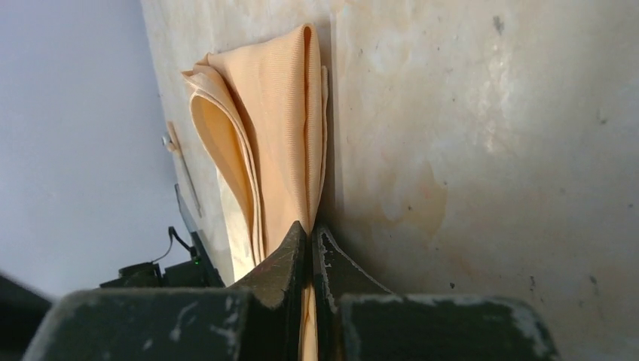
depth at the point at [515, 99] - 0.064 metres
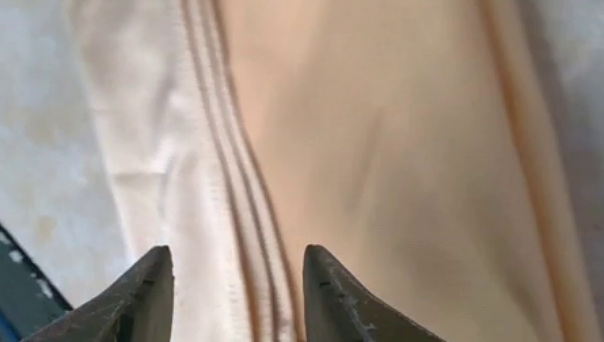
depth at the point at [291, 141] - 0.186 metres
